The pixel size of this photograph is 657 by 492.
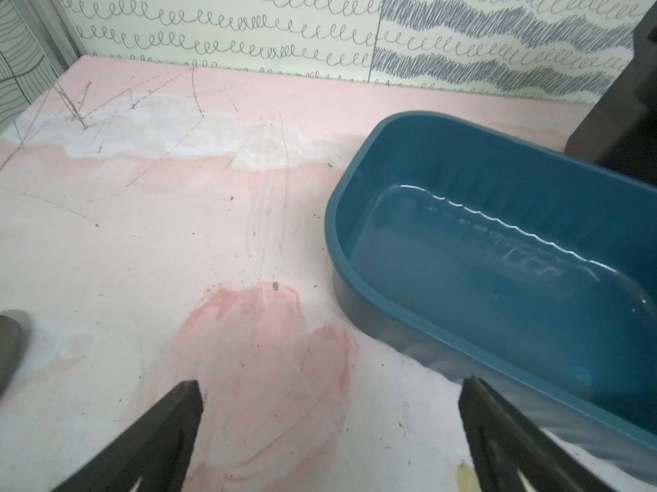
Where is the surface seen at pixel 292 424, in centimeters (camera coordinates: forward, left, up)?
(14.7, 1.9, -8.8)

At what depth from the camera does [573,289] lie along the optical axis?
0.207 metres

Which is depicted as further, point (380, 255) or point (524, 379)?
point (380, 255)

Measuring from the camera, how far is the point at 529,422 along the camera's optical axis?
0.073 m

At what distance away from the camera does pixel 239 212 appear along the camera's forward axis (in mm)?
222

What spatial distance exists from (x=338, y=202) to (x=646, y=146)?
0.215 metres

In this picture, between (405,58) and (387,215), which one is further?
(405,58)

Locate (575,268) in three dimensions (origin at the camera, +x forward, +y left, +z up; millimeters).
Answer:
(217, -195, -16)

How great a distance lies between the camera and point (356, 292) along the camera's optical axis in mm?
122

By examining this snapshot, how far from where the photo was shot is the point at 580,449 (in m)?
0.153

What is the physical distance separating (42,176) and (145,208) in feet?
0.303

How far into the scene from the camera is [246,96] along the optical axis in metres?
0.310

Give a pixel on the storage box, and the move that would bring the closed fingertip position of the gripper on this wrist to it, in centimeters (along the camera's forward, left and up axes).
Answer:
(334, 229), offset (3.9, -0.2, 5.6)

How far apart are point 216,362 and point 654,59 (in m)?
0.314

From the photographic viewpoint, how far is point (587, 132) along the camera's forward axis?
252 mm

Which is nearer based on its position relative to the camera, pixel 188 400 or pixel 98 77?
pixel 188 400

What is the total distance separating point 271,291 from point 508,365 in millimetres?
135

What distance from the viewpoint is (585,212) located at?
205mm
